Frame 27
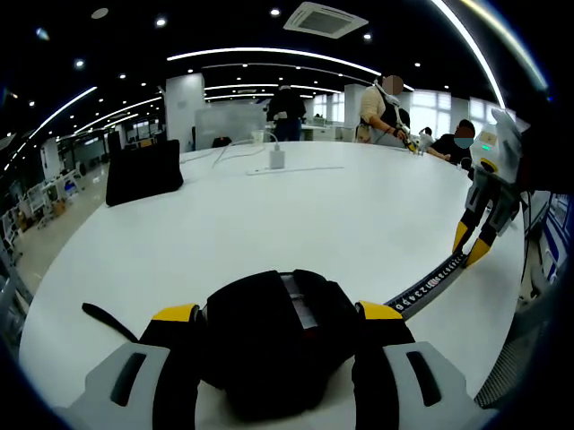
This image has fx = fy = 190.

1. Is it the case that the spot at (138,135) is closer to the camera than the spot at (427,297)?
no
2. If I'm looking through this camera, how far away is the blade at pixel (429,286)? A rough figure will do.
0.15m
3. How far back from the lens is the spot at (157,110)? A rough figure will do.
3.99m
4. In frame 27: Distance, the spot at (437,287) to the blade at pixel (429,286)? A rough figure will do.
0.01m
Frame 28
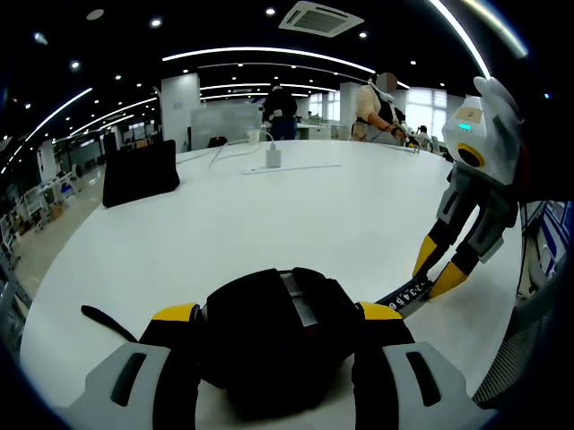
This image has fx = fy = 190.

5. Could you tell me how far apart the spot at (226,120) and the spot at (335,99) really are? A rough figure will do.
5.60m
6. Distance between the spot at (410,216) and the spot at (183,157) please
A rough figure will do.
0.89m
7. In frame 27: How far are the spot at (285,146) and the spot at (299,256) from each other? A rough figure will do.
0.81m
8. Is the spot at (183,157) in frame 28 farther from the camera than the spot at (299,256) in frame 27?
yes
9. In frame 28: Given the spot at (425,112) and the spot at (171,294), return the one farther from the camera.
the spot at (425,112)
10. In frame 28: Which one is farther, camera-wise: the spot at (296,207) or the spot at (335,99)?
the spot at (335,99)
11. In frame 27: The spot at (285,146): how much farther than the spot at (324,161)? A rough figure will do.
0.29m
